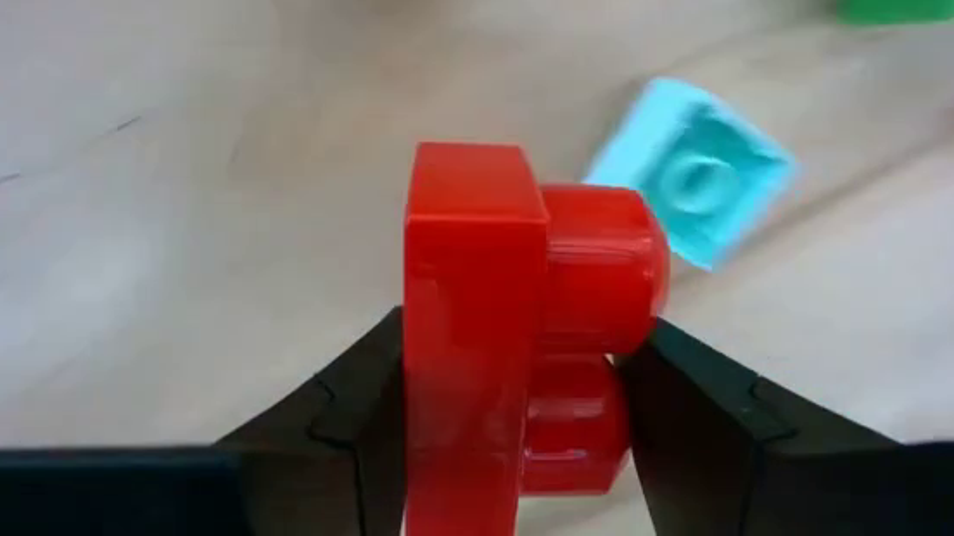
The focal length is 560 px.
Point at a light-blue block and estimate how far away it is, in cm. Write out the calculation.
Location: (697, 173)
Edge pixels: (622, 116), (755, 221)
Span in pixels = √((755 − 622)² + (221 − 116)²) = 169 px
Physical span ≈ 3.9 cm
Distance from the camera = focal length × physical span / span in pixels = 560 × 3.9 / 169 = 12.9 cm
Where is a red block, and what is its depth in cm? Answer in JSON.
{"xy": [515, 338], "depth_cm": 7.1}
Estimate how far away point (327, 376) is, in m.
0.07
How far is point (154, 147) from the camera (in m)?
0.13
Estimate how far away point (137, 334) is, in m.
0.14
